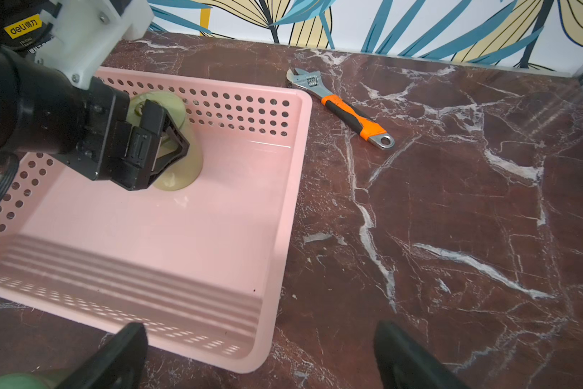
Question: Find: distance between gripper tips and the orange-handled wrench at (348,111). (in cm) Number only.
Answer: 33.1

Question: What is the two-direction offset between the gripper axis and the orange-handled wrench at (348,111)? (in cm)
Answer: right: 12.8, up: 3.4

